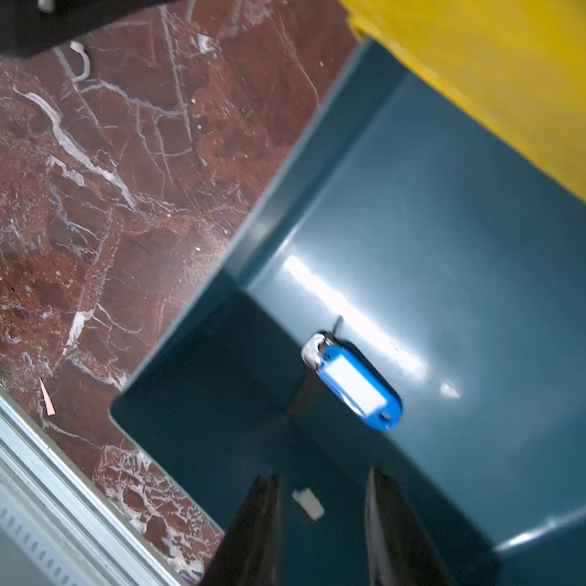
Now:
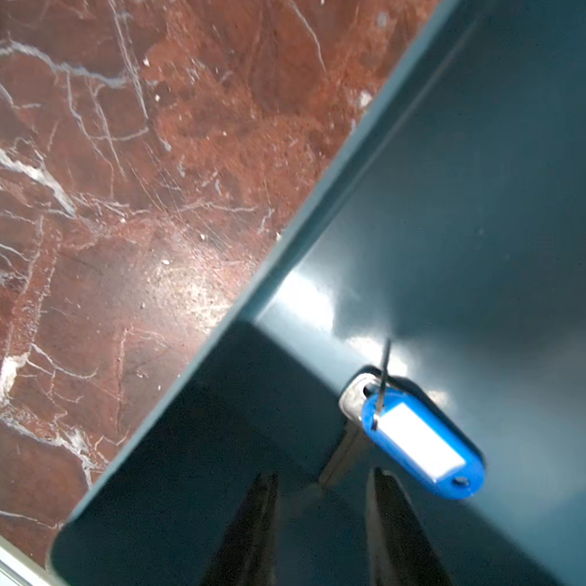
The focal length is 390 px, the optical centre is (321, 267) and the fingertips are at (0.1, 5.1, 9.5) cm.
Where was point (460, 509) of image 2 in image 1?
[384, 438]
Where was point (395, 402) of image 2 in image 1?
[337, 355]
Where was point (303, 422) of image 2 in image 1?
[277, 367]
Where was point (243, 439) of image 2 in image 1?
[237, 374]
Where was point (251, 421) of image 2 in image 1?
[245, 363]
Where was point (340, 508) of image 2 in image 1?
[304, 432]
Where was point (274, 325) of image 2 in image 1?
[261, 295]
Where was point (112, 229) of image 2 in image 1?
[160, 221]
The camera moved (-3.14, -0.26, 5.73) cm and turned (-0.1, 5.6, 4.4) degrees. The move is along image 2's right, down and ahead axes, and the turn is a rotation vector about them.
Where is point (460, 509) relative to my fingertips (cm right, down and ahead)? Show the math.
Same point in image 1: (384, 438)
Lens distortion: small
Corrected for the turn = (384, 438) rotated by (0.1, -5.6, -4.4) degrees = (358, 431)
Shift in x = 358 - 460 = -102 px
Pixels from centre = 358 - 321 = 37 px
Depth = (focal length × move right - pixels from centre × move ahead) / shift = (390 × (-3.14) - 37 × 5.73) / (-102) = (-1224.6 - 212.01) / (-102) = -1436.61 / (-102) = 14.1 cm
Right of the camera ≈ 5.0 cm
Down from the camera ≈ 8.2 cm
Offset = (right, down, depth) - fingertips = (5.0, 8.2, 14.1) - (0.1, 5.1, 9.5) = (4.9, 3.1, 4.6) cm
Would closing now pinch that exact spot? no
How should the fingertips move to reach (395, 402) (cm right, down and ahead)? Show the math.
Same point in image 1: (337, 355)
Lens distortion: small
Corrected for the turn = (337, 355) rotated by (0.1, -5.6, -4.4) degrees = (306, 354)
Shift in x = 306 - 395 = -89 px
Pixels from centre = 306 - 321 = -15 px
Depth = (focal length × move right - pixels from centre × move ahead) / shift = (390 × (-3.14) - (-15) × 5.73) / (-89) = (-1224.6 - (-85.95)) / (-89) = -1138.65 / (-89) = 12.8 cm
Right of the camera ≈ 2.4 cm
Down from the camera ≈ 4.1 cm
Offset = (right, down, depth) - fingertips = (2.4, 4.1, 12.8) - (0.1, 5.1, 9.5) = (2.3, -1.0, 3.3) cm
Would closing now pinch that exact spot? no
